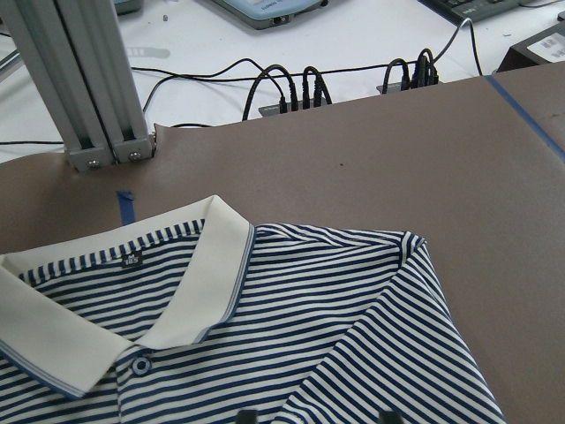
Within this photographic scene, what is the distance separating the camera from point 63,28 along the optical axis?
0.250m

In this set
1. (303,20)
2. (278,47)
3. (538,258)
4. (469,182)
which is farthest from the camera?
(303,20)

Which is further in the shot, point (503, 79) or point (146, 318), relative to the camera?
point (503, 79)

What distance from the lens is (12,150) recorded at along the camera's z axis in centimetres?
49.3

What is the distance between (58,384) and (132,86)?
20.2 cm

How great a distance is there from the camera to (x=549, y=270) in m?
0.317

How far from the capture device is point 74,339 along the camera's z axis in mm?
260

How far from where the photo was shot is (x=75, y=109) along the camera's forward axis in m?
0.295

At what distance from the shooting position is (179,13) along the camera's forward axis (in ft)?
2.260

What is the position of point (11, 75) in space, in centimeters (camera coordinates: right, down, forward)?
(-37.7, -18.7, 56.4)

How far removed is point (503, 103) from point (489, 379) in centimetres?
29.7

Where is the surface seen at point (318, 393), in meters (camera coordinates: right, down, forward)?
(0.021, 0.113, 0.251)

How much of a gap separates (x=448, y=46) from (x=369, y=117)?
0.375 metres

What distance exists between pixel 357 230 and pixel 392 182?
0.214ft

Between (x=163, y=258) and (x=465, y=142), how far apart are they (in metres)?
0.299

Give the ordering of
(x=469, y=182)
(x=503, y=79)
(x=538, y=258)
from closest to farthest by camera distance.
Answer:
(x=538, y=258) < (x=469, y=182) < (x=503, y=79)

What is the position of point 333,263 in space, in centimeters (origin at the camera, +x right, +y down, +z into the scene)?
(3.7, 3.9, 30.2)

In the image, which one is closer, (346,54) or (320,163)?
(320,163)

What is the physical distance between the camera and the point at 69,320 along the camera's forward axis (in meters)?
0.265

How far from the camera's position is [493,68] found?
0.647 m

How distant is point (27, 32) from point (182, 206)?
15.3cm

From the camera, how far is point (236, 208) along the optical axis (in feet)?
1.095
